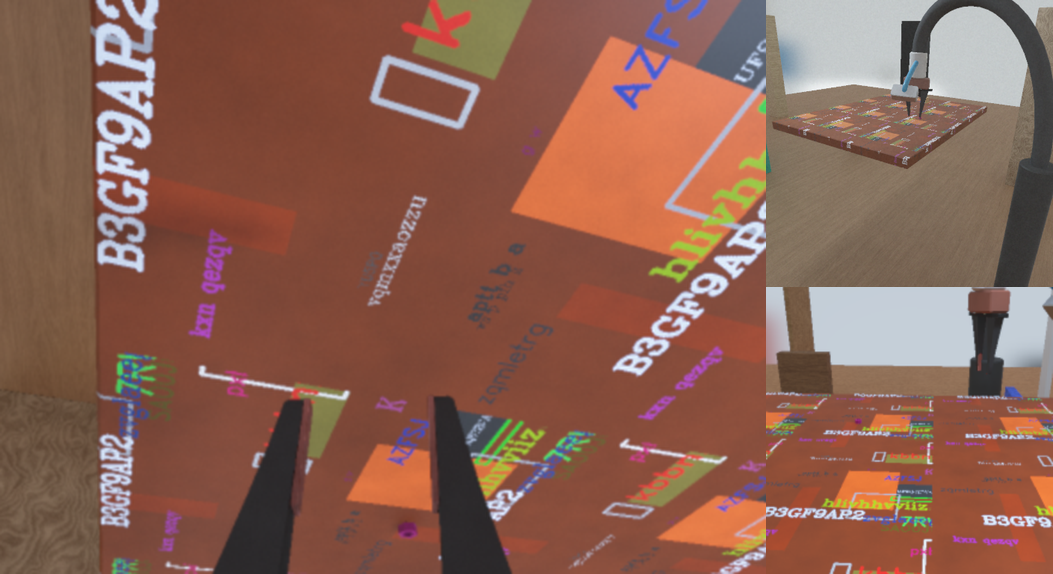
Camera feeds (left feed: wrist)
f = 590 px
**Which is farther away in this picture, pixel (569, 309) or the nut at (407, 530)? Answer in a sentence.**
Between pixel (569, 309) and the nut at (407, 530), the greater distance from the camera belongs to the nut at (407, 530).

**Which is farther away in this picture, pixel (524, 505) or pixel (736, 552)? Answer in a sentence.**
Between pixel (524, 505) and pixel (736, 552), the greater distance from the camera belongs to pixel (736, 552).

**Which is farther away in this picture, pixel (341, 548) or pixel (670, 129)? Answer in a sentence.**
Between pixel (341, 548) and pixel (670, 129), the greater distance from the camera belongs to pixel (341, 548).

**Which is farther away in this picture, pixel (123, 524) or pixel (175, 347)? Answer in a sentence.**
Between pixel (123, 524) and pixel (175, 347), the greater distance from the camera belongs to pixel (123, 524).

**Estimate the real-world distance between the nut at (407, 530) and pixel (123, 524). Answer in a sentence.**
distance from the nut at (407, 530) to pixel (123, 524) is roughly 15.8 cm

